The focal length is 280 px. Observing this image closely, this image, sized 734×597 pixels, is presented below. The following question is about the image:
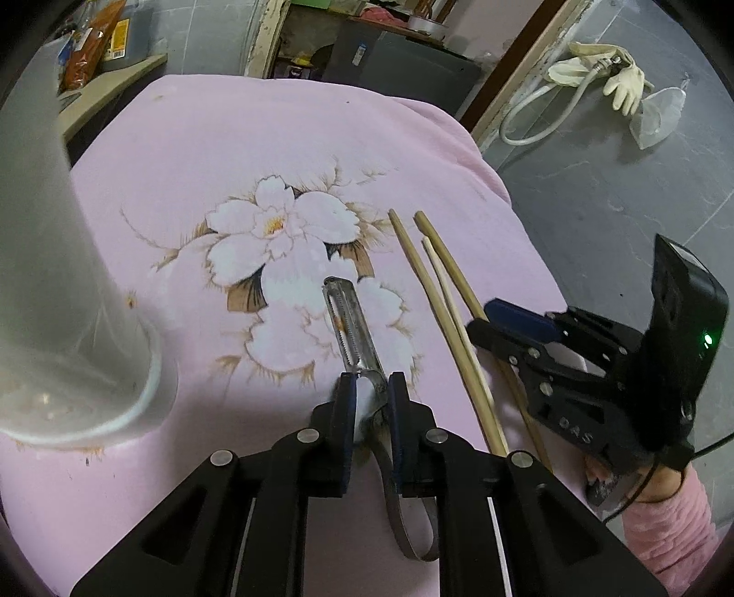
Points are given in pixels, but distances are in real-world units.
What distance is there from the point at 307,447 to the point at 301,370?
55mm

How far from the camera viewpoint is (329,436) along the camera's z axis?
81 mm

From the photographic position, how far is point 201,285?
0.415 feet

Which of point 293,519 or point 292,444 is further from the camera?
point 292,444

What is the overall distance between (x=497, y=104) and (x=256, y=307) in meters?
0.95

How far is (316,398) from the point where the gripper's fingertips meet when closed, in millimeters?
25

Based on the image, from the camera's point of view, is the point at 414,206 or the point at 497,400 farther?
the point at 414,206

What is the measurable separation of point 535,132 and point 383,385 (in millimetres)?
981

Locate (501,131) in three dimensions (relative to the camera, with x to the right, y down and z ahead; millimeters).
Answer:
(393, -528, 641)

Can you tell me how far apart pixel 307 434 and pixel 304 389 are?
43 millimetres

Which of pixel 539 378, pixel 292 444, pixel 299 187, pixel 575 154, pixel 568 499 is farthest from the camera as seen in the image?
pixel 575 154

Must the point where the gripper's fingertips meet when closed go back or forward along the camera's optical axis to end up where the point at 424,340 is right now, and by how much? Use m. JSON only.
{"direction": "forward", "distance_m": 0.035}

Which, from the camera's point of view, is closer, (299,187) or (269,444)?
(269,444)

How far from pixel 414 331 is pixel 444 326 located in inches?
0.90

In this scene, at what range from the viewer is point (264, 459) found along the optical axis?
70 mm

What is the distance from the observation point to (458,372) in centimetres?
16.3

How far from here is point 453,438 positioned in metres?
0.08

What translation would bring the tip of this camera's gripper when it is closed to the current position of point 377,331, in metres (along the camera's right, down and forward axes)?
(0.005, -0.023, 0.024)

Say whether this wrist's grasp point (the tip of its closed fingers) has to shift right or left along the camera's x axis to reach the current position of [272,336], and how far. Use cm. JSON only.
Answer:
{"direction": "left", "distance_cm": 4.5}

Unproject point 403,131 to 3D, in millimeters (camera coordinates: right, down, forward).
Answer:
(42, -218, 292)

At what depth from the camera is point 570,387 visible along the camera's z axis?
11.9 centimetres

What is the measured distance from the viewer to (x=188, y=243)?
0.13 metres

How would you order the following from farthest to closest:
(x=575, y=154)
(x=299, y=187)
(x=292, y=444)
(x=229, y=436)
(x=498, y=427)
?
(x=575, y=154), (x=299, y=187), (x=498, y=427), (x=229, y=436), (x=292, y=444)

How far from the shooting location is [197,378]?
10.7 cm

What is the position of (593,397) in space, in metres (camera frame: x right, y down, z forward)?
(0.119, 0.046, 0.108)

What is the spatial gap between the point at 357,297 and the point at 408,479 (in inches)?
4.33

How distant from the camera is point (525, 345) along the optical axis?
149 mm
